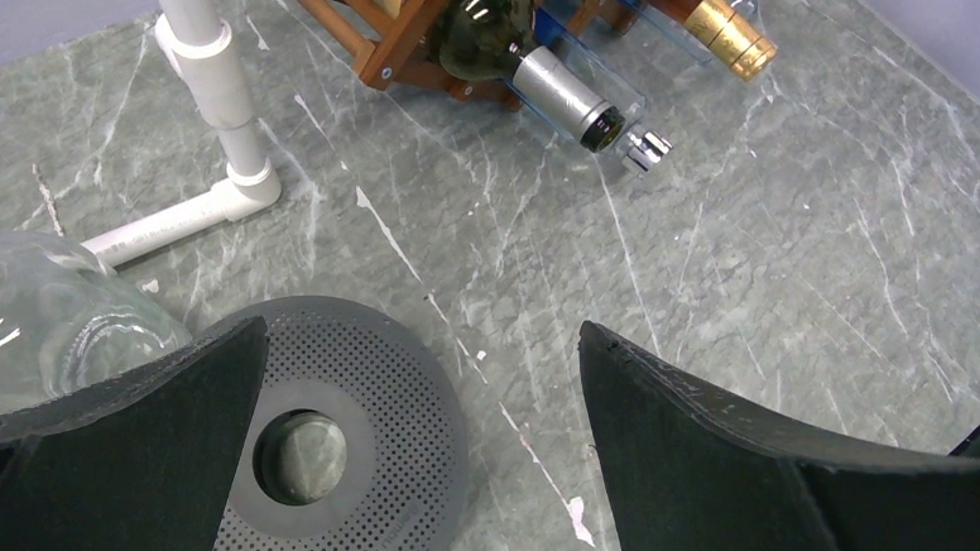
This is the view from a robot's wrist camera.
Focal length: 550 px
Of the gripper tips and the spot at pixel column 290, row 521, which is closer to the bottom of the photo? the spot at pixel column 290, row 521
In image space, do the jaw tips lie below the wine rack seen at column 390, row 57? yes
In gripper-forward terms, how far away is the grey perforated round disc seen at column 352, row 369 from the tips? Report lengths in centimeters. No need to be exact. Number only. 9
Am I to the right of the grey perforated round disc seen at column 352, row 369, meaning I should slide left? yes
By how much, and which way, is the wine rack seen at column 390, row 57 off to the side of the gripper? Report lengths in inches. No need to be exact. left by 1
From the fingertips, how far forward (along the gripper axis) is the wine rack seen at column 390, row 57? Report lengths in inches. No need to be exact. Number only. 8
